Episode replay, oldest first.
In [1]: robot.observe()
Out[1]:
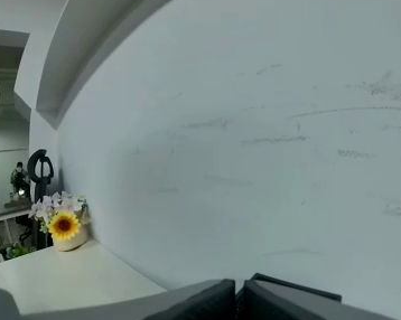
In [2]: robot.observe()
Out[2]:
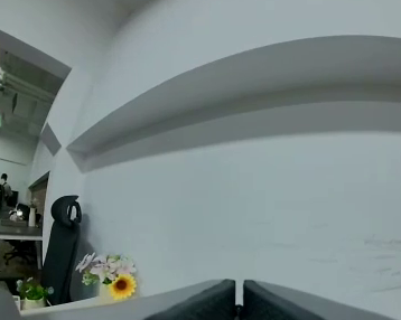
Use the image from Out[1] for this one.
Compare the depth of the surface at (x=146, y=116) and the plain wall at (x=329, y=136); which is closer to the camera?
plain wall at (x=329, y=136)
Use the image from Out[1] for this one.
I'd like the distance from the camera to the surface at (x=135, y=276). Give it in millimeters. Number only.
318
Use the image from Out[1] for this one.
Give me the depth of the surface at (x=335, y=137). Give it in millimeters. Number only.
125
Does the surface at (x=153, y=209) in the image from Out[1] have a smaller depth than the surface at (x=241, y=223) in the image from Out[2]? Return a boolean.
true
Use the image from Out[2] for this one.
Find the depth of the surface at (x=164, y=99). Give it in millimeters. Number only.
591
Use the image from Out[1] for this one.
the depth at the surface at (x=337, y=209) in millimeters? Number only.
118
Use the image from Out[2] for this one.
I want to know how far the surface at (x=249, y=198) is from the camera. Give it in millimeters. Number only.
407
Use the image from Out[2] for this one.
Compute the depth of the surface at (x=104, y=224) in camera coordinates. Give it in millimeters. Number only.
792
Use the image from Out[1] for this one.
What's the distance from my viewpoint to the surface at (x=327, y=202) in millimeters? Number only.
125
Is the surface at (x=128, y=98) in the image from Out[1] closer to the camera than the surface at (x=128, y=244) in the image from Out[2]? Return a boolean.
true
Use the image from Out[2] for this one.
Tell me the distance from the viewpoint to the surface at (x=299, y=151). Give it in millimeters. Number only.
370
